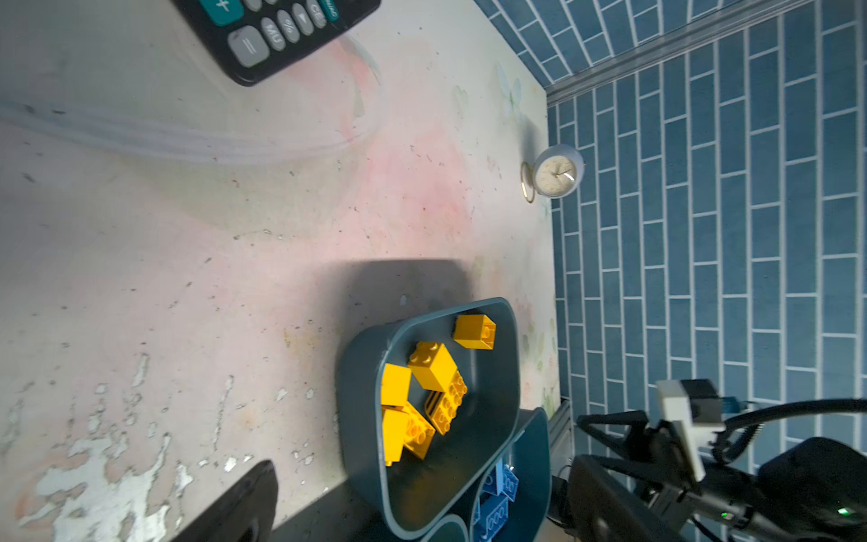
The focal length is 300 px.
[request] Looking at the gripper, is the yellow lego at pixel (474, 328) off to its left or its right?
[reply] Right, judging by the image.
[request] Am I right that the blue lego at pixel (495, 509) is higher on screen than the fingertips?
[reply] No.
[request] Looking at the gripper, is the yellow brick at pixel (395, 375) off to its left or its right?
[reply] Left, judging by the image.
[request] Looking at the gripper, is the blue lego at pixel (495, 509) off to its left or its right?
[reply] Right, judging by the image.
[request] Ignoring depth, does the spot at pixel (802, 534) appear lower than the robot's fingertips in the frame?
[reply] Yes.
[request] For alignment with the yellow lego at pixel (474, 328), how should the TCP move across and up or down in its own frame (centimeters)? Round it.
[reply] Aligning the claw with the yellow lego at pixel (474, 328) in the gripper frame takes 7 cm right and 11 cm down.
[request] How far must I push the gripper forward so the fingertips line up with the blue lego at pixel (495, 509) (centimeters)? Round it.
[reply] About 19 cm, forward only.
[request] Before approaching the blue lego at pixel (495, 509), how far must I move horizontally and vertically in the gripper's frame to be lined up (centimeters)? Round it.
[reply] The sideways and vertical offset from the gripper's axis to the blue lego at pixel (495, 509) is 10 cm right and 34 cm down.
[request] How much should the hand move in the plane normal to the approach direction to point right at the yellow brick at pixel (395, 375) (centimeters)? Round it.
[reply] It's 2 cm left and 9 cm down in the gripper's frame.
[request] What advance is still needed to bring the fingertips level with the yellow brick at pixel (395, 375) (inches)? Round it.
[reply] I'd say 6 in.
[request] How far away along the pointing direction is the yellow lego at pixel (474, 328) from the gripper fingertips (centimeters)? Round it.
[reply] Something like 25 cm.
